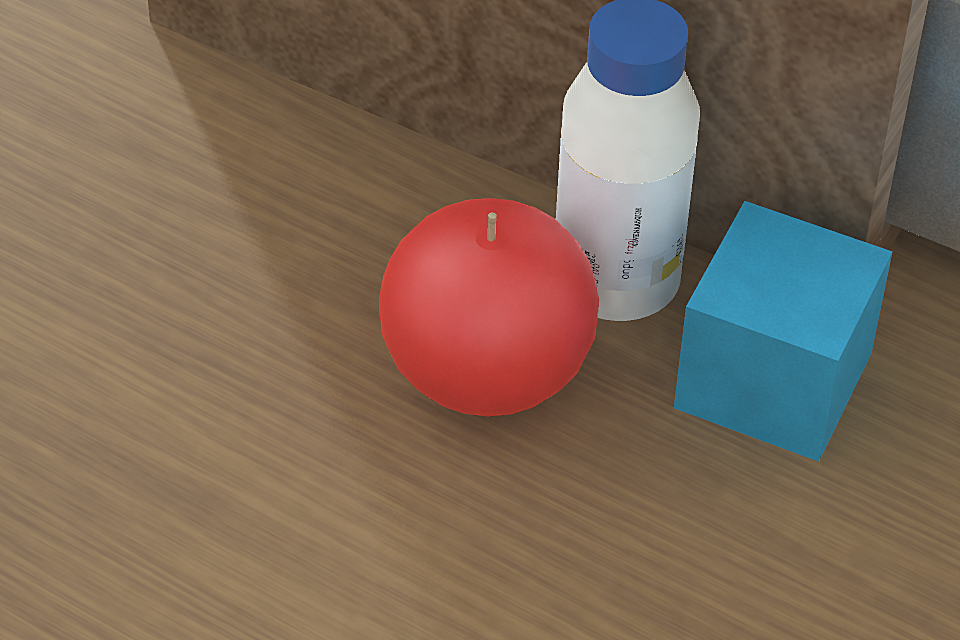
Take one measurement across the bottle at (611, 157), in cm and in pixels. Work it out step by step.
Real size ≈ 4.2 cm
Opposite edges: (560, 153), (693, 165)
Apparent size = √((693 − 560)² + (165 − 153)²) = 134 px
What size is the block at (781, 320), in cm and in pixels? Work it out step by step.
Real size ≈ 7.0 cm
Opposite edges: (740, 432), (816, 226)
Apparent size = √((816 − 740)² + (432 − 226)²) = 220 px
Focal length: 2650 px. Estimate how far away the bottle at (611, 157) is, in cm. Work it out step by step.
Distance from the camera = focal length × real size ÷ apparent size = 2650 × 4.2 ÷ 134 = 83.1 cm
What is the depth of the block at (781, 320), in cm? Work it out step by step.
Distance from the camera = focal length × real size ÷ apparent size = 2650 × 7.0 ÷ 220 = 84.3 cm
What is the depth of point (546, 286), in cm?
80.5
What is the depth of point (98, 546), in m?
0.808
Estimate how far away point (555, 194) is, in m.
0.909
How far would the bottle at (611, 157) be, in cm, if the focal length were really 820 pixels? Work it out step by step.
Distance from the camera = focal length × real size ÷ apparent size = 820 × 4.2 ÷ 134 = 25.7 cm
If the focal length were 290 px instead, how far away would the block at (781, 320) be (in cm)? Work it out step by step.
Distance from the camera = focal length × real size ÷ apparent size = 290 × 7.0 ÷ 220 = 9.2 cm
